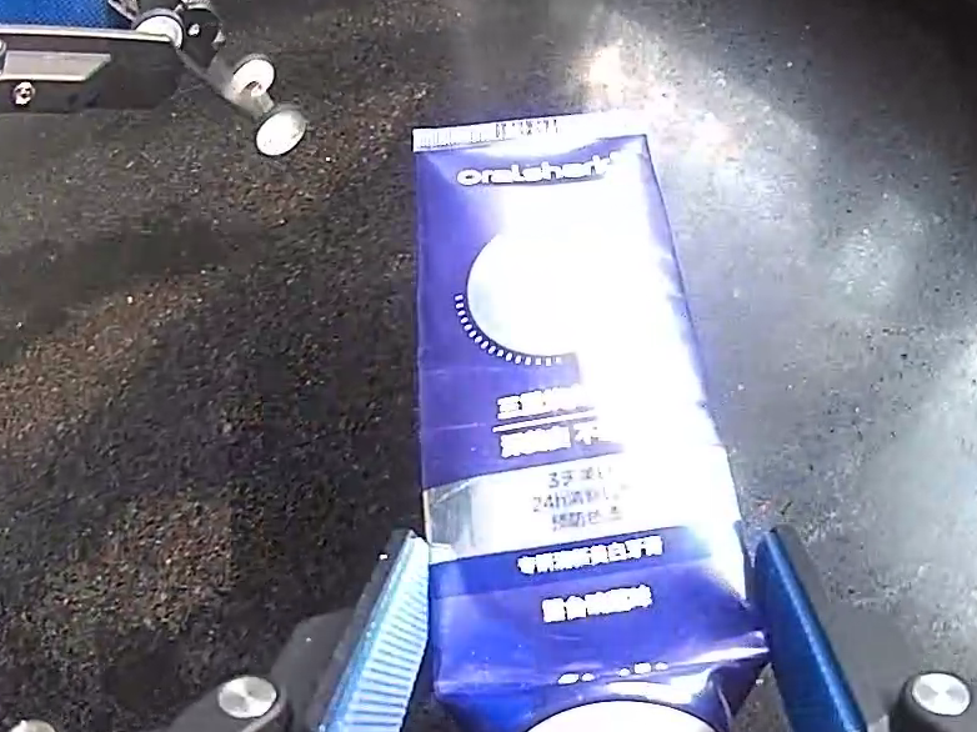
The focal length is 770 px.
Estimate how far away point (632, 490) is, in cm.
12.0
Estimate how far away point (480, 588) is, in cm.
11.3
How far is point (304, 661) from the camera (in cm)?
8.5
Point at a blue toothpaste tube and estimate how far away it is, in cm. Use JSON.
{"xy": [594, 638], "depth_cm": 10.8}
